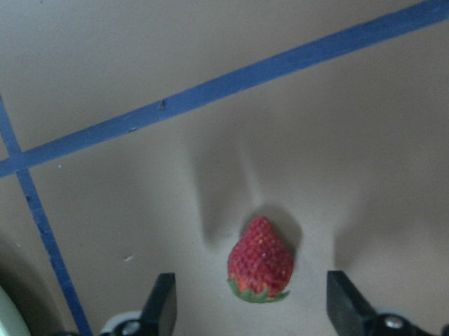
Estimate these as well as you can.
What depth does the camera see the small red strawberry at? Give it in centimetres.

15.0

Work out how far left or right the small red strawberry is from the claw. Give it in centimetres.

right: 0.4

